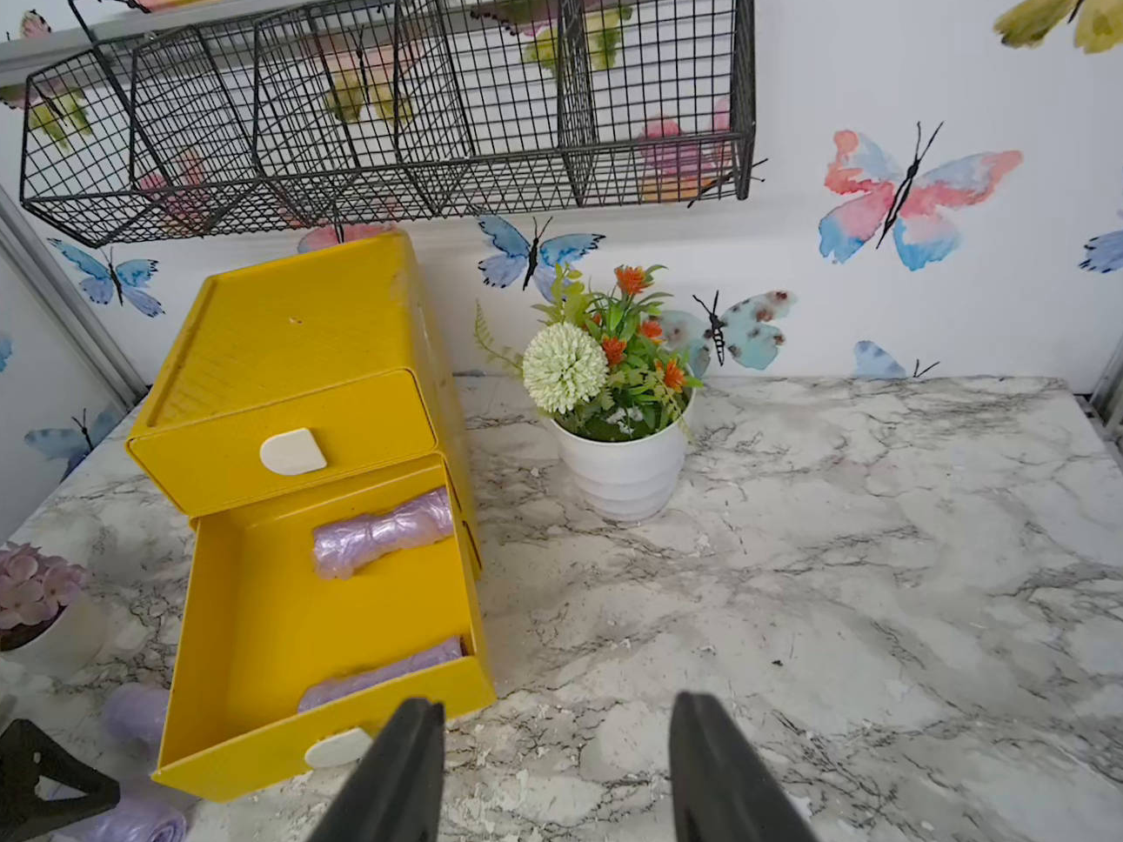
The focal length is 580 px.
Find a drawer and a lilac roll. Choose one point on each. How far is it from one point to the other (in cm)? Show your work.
Drawer: at (365, 421), depth: about 39.4 cm
Lilac roll: at (354, 541), depth: about 42.5 cm
Difference in the image plane: about 8.4 cm
Depth difference = 42.5 - 39.4 = 3.1 cm
Straight-line distance = sqrt(difference in the image plane^2 + depth difference^2) = sqrt(8.4^2 + 3.1^2) = 9.0 cm
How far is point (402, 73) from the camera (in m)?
0.499
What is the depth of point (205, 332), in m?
0.452
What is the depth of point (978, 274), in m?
0.527
